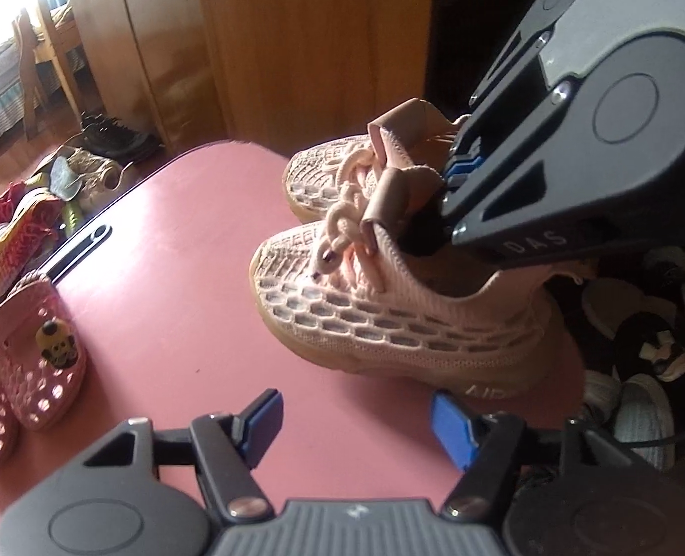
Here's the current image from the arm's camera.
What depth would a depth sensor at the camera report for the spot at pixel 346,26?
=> around 0.231m
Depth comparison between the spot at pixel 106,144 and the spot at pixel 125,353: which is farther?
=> the spot at pixel 106,144
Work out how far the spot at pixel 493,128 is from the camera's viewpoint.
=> around 0.124m
